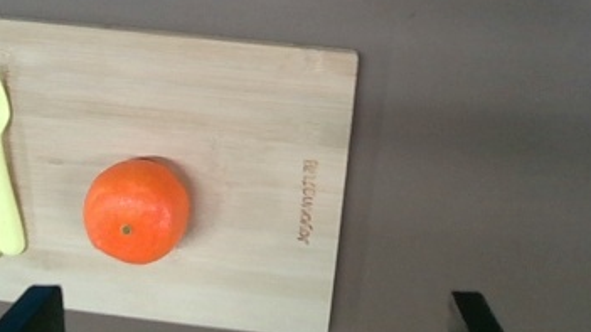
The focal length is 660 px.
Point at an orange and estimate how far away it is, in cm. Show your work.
Pixel: (137, 206)
Opposite edges: (83, 211), (189, 211)
Span in the image = 189 - 83 = 106 px
Real span: about 7.4 cm
Depth = focal length * real span / span in the image = 660 * 7.4 / 106 = 46.1 cm
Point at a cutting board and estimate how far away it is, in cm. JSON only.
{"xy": [250, 118], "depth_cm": 48.8}
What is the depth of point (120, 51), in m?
0.482
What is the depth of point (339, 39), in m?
0.480
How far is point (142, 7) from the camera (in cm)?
48.3
